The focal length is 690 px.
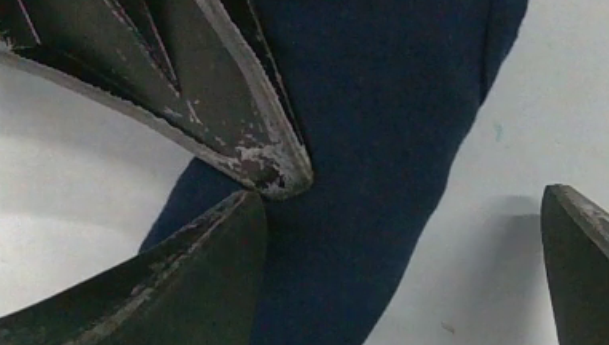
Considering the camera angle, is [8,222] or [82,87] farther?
[8,222]

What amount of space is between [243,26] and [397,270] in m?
0.067

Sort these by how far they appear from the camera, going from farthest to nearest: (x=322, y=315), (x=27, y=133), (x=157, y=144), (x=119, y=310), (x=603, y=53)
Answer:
(x=27, y=133), (x=157, y=144), (x=322, y=315), (x=603, y=53), (x=119, y=310)

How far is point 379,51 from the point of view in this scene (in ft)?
0.477

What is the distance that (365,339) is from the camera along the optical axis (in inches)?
6.87

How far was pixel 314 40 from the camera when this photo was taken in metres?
0.147

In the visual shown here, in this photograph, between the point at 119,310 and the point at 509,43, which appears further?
the point at 509,43

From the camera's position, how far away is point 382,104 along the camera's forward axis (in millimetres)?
148

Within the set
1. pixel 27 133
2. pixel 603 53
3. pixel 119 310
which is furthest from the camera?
pixel 27 133

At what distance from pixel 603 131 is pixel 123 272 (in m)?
0.102

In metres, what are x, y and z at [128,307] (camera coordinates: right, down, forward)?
(-0.021, 0.016, 0.090)

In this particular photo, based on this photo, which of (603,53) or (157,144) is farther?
(157,144)

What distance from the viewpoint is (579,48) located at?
147 mm

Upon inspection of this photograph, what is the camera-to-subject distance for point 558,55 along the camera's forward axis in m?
0.149

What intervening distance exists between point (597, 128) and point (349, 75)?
0.056m

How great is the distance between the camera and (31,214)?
25.1cm

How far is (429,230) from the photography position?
169 mm

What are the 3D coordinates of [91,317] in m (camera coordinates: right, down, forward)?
(-0.024, 0.017, 0.086)

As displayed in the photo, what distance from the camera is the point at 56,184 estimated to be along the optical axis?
244 mm

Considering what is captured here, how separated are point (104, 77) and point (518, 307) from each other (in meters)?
0.108

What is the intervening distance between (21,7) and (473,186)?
0.373 ft

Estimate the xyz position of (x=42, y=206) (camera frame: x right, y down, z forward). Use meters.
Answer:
(-0.087, 0.011, 0.248)

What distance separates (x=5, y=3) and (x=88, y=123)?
7.2cm
